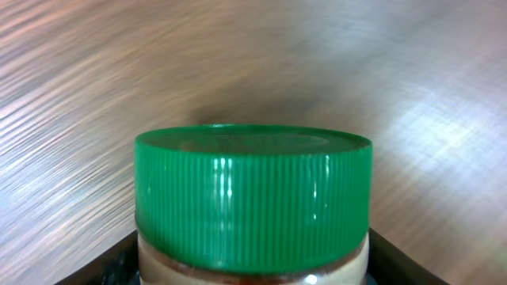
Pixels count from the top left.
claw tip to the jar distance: 47 mm
